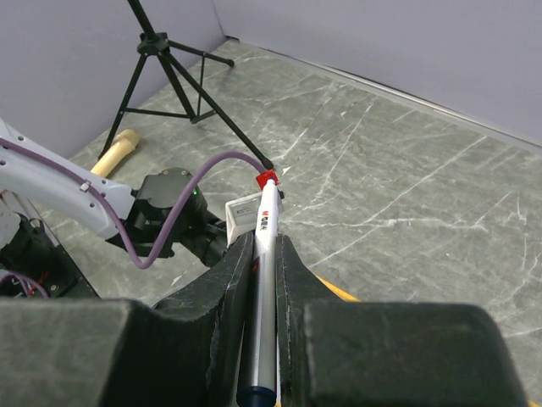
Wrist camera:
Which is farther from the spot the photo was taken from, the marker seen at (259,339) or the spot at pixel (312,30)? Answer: spot at pixel (312,30)
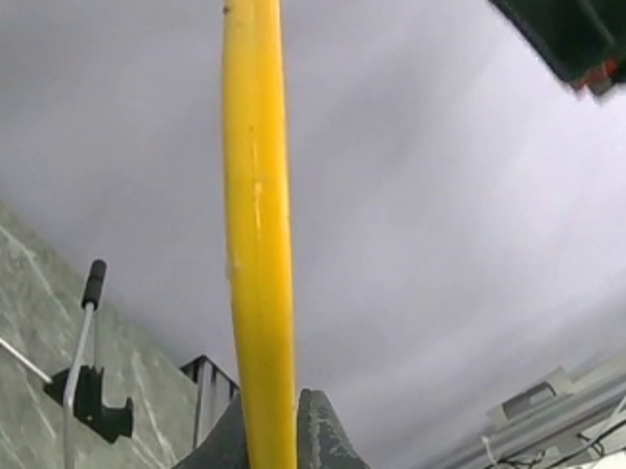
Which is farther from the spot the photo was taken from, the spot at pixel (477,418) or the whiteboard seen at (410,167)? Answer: spot at pixel (477,418)
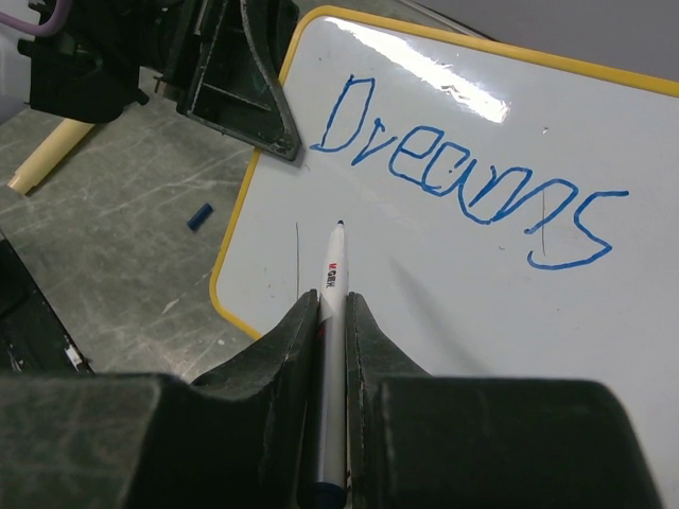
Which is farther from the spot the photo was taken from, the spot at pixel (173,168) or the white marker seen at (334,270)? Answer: spot at pixel (173,168)
